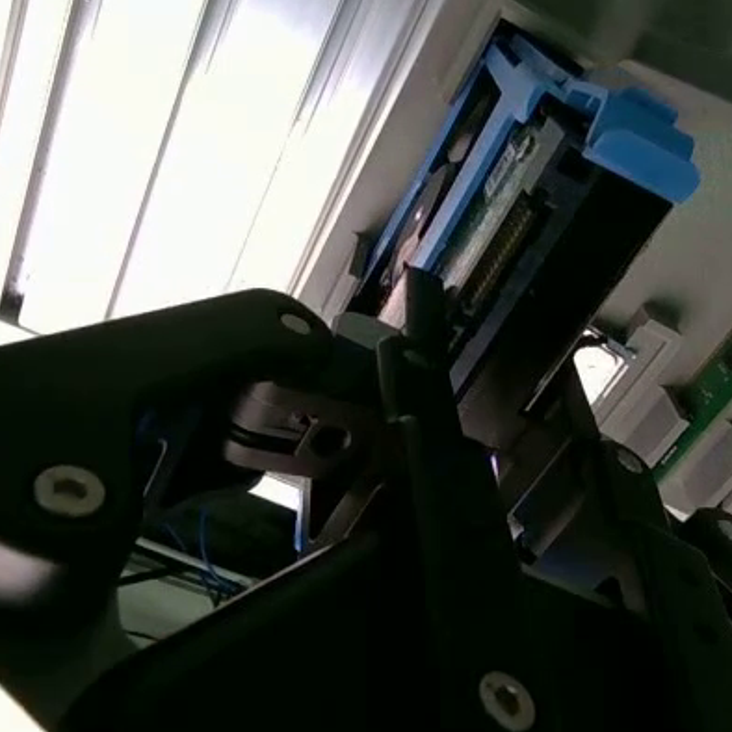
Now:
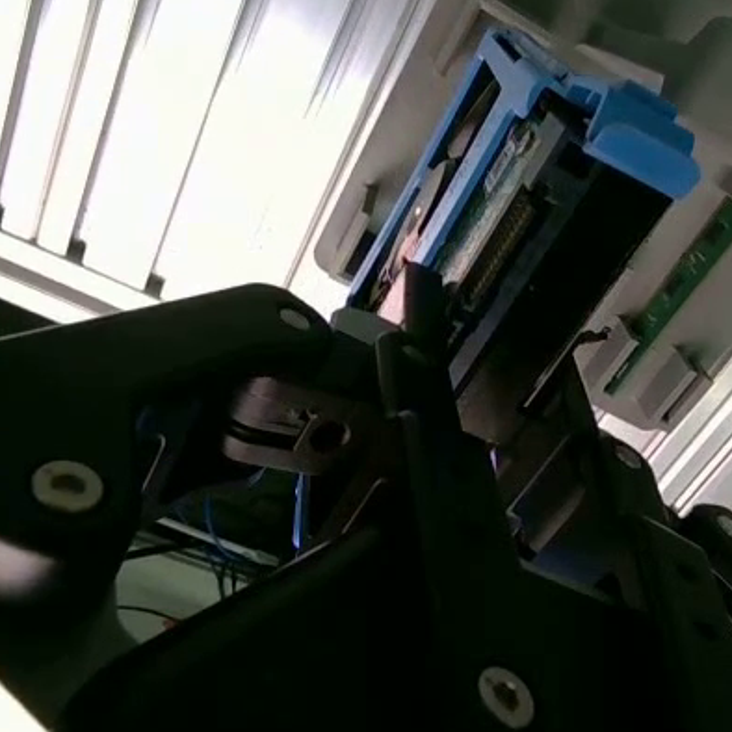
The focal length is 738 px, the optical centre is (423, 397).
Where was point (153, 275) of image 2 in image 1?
hidden
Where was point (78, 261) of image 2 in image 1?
[14, 320]
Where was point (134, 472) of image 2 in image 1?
on the gripper
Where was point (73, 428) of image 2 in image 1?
on the gripper
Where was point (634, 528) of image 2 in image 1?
on the gripper
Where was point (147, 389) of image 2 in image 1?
on the gripper
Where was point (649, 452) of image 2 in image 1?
hidden
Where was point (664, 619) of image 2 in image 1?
on the gripper
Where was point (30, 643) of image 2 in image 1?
on the gripper
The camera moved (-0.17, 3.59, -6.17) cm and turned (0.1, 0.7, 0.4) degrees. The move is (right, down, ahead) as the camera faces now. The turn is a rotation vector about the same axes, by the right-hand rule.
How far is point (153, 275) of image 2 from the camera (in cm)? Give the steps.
Same point in image 1: hidden, so can't triangulate
Estimated depth ~ 36.6 cm
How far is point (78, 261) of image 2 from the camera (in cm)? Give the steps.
Same point in image 1: (14, 320)
Lens distortion: small
Without the rotation = (14, 320) rotated by (-0.1, -0.7, -0.4) degrees = (2, 324)
Shift in x = 2 - 78 = -76 px
Pixels from centre = 2 - 423 = -421 px
Depth = (focal length * move right - pixels from centre * move ahead) / shift = (738 * (-0.17) - (-421) * (-6.17)) / (-76) = (-125.46 - 2597.57) / (-76) = -2723.03 / (-76) = 35.8 cm
